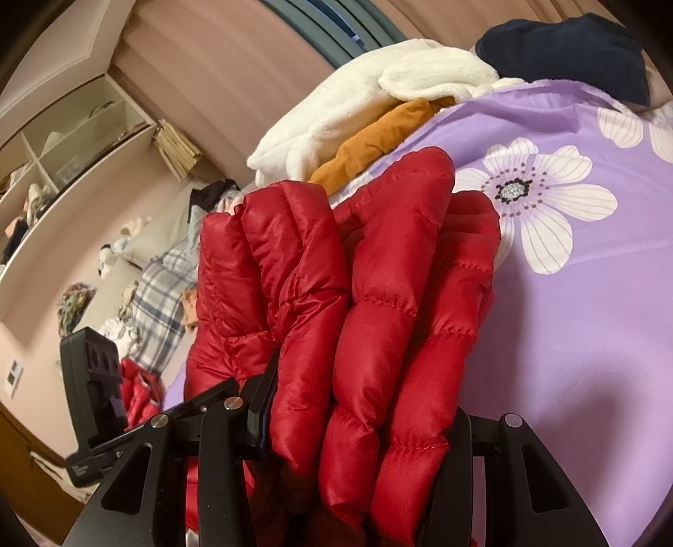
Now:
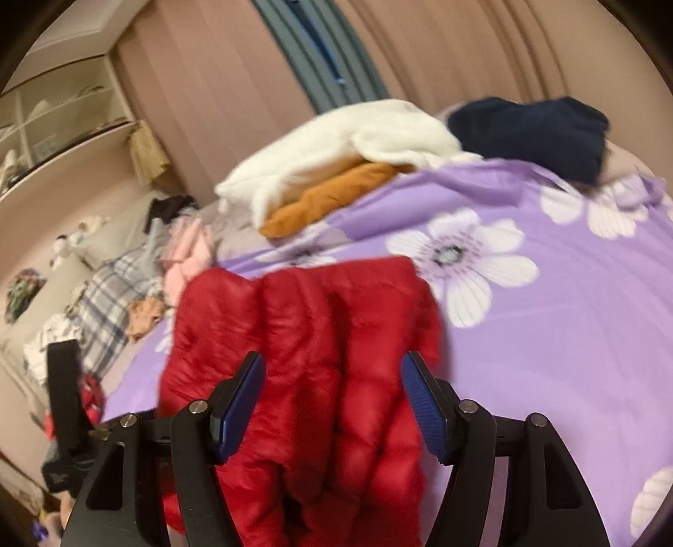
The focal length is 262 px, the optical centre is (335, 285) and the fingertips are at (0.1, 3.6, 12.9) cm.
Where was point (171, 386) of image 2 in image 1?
[199, 362]
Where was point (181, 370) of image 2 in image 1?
[208, 343]
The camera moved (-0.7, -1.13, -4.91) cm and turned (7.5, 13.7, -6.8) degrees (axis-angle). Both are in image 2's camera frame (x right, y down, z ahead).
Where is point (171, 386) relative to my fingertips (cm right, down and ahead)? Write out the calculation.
Match in image 1: (199, 362)
Lens distortion: too large to triangulate
Estimated depth ~ 19.1 cm
Right of the camera ~ -14.9 cm
Down from the camera ~ 9.1 cm
Offset = (right, down, depth) - fingertips = (-14.9, 9.1, 19.1) - (0.1, 3.6, 12.9) = (-15.0, 5.5, 6.2) cm
Between the fingers? no
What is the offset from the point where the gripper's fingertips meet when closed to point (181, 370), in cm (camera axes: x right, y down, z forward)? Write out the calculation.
Match in image 1: (208, 343)
Lens distortion: too large to triangulate
Estimated depth ~ 19.2 cm
Right of the camera ~ -13.5 cm
Down from the camera ~ 7.4 cm
Offset = (right, down, depth) - fingertips = (-13.5, 7.4, 19.2) - (0.1, 3.6, 12.9) = (-13.6, 3.8, 6.3) cm
Between the fingers? no
